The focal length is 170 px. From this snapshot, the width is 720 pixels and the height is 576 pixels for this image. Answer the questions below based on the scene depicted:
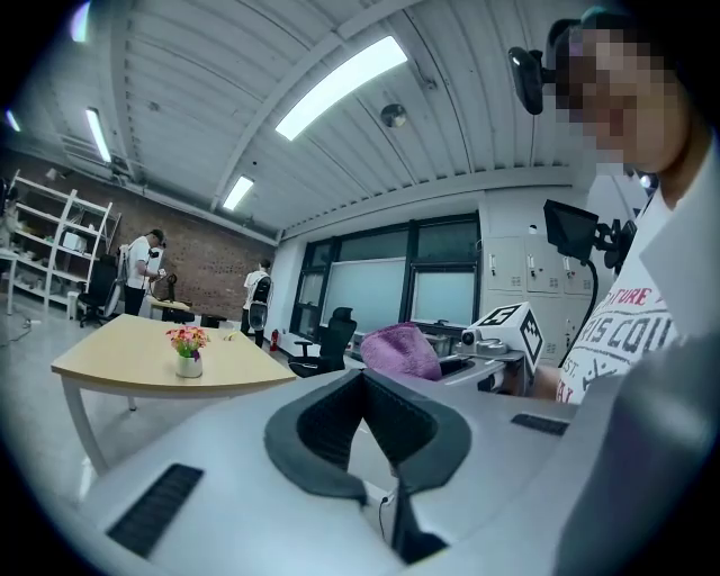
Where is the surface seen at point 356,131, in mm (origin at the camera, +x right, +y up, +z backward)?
(-50, 1683, -1440)

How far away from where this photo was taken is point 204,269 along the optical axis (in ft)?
10.110

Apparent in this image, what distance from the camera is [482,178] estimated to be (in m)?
1.600

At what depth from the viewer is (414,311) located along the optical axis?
2.294m

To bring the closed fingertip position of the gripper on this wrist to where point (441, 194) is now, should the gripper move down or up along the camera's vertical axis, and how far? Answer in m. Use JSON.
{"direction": "up", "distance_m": 1.258}

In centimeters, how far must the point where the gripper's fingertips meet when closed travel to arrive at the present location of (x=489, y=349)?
15.2

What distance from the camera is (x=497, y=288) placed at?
1086mm

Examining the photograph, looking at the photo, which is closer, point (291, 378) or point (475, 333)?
point (475, 333)

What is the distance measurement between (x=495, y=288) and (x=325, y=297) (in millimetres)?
2868

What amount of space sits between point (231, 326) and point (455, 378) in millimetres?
1474

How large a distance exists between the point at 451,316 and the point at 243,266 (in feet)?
15.150

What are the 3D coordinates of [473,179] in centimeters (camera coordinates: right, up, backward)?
(139.2, 134.4, -167.0)

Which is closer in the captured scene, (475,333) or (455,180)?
(475,333)

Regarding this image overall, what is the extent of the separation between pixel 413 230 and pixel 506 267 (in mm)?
1609

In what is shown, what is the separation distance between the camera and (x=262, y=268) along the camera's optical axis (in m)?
3.128

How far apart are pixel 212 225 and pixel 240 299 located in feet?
6.427

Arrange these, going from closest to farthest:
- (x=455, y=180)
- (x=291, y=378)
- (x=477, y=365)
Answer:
(x=477, y=365)
(x=291, y=378)
(x=455, y=180)

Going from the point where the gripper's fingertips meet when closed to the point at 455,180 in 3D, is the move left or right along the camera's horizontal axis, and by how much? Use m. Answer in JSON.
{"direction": "right", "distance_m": 1.204}

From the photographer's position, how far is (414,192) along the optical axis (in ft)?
7.015

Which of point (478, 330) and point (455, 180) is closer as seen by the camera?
point (478, 330)

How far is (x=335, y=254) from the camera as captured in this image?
137.84 inches

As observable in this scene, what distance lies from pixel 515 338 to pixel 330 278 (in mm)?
3386

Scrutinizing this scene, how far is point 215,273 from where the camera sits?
3.294m

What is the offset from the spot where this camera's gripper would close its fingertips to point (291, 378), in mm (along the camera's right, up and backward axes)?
(-359, -412, -663)

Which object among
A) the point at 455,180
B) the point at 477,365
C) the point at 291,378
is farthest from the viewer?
the point at 455,180

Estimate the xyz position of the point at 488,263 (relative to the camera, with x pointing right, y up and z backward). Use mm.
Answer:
(1009, 188, -1148)

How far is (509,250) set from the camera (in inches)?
42.16
